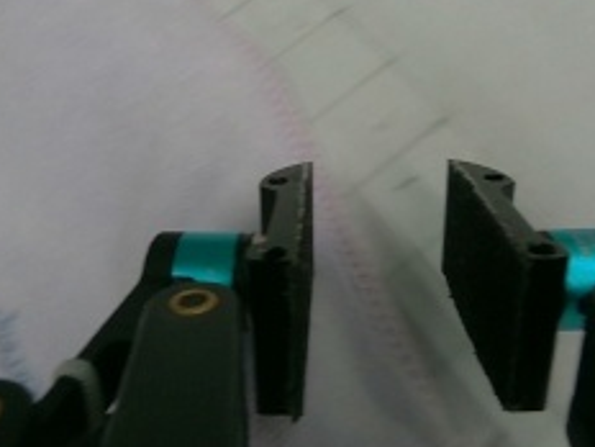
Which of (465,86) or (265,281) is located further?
(465,86)

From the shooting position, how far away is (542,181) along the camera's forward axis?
11.2 cm

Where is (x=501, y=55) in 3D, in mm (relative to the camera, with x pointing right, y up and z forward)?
(46, 38, 122)

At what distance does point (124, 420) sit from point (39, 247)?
0.088m

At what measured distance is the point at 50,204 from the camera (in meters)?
0.133

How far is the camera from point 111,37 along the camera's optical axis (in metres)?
0.144

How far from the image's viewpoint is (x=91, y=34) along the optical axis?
0.478 feet

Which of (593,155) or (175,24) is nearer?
(593,155)

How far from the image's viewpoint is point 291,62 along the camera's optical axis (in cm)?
13.1

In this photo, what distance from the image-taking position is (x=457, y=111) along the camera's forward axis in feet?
0.393

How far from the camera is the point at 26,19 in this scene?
0.152m

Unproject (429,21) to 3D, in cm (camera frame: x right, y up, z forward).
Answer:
(3.1, 4.8, 12.8)

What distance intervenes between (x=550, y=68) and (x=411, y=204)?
0.044 metres

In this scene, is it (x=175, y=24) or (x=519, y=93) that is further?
(x=175, y=24)

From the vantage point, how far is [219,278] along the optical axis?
7.8 cm

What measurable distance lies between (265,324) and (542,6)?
0.101 m

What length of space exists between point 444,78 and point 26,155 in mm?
102

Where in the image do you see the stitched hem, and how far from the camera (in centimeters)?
(362,268), 11.4 centimeters
